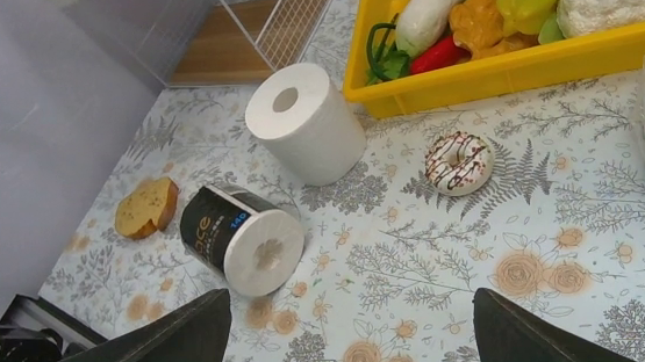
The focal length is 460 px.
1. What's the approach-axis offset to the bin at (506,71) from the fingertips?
About 14.0 inches along the axis.
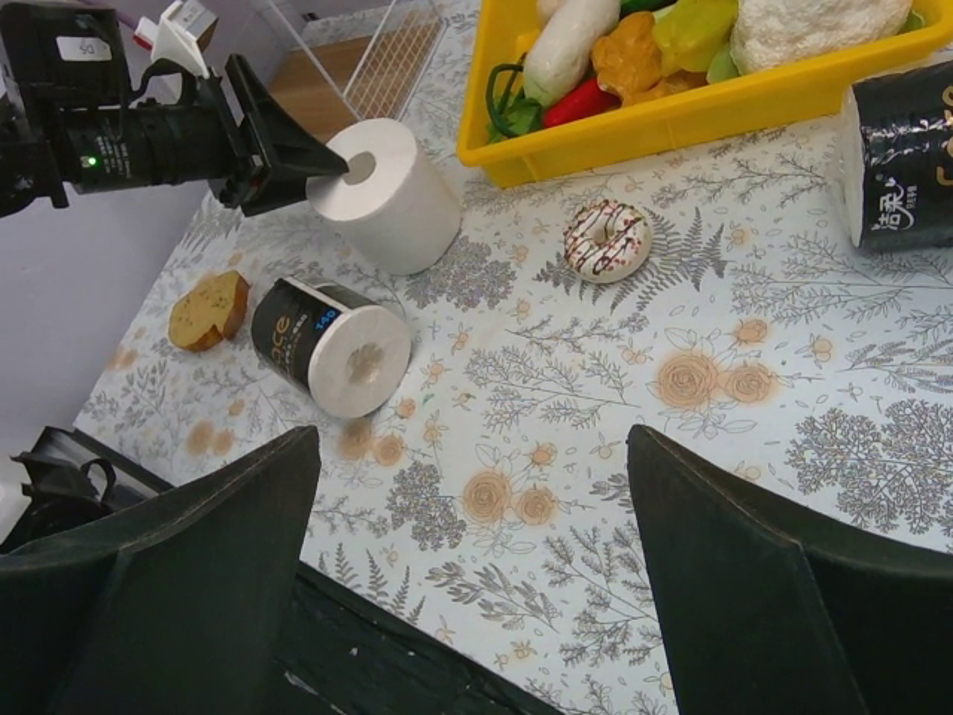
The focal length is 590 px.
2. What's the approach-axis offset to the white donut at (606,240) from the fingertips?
About 11.4 inches along the axis.
